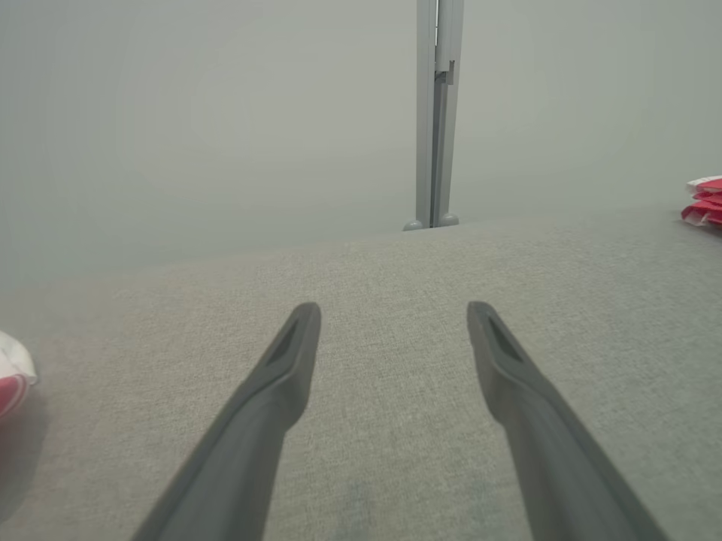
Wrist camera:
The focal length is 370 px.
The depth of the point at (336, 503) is 0.139 m.
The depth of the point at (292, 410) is 0.081 m.
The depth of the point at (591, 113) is 0.653 m.
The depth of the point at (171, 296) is 0.293 m.
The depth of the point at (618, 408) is 0.158 m.
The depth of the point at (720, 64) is 0.631 m.
